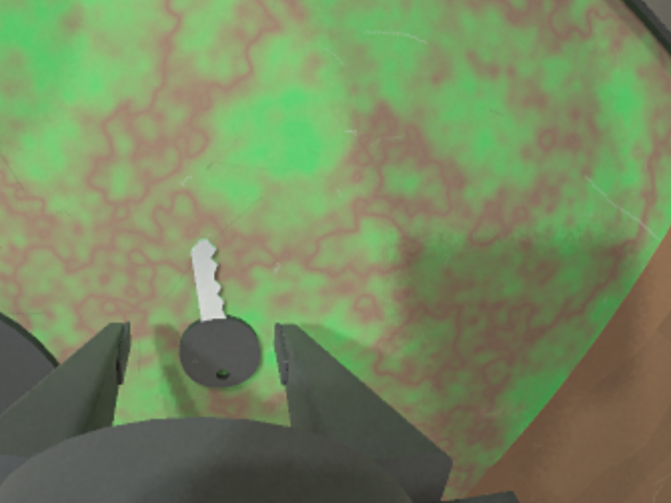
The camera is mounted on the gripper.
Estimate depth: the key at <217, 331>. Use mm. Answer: About 172 millimetres from the camera.
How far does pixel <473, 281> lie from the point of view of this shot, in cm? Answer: The camera is 18.6 centimetres from pixel <473, 281>.
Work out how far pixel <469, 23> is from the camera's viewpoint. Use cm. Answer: 15.7 centimetres from the camera.
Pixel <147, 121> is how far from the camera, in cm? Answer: Depth: 14.9 centimetres.
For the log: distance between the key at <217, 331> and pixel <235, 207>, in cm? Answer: About 3.8 centimetres.
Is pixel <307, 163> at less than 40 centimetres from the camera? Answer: yes
